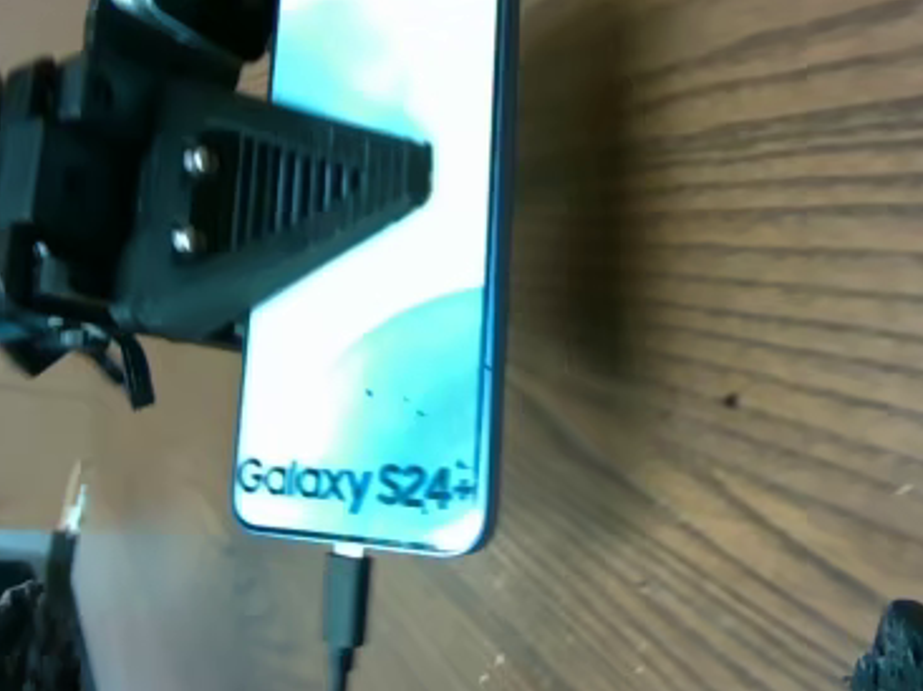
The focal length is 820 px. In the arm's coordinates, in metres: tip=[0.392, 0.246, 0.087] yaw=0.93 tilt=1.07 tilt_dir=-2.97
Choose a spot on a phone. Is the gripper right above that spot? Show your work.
Phone: at (374, 344)
Going straight down, the gripper lands at: (899, 597)
Gap right in the image ≈ -0.082 m
Gap up in the image ≈ 0.053 m
Image right, in the arm's axes = (cos(yaw), sin(yaw)) = (cos(0.93), sin(0.93)) = (0.598, 0.802)
Image up, in the arm's axes = (-sin(yaw), cos(yaw)) = (-0.802, 0.598)
Move = gap right × image right + gap up × image up = -0.082 × (0.598, 0.802) + 0.053 × (-0.802, 0.598) = (-0.092, -0.034) m
New position = tip + move = (0.392, 0.246) + (-0.092, -0.034) = (0.300, 0.212) m
Length of the move = √((-0.092)² + (-0.034)²) = 0.098 m
Lined up (within 0.02 m)? 0.098 ≥ 0.02, so no
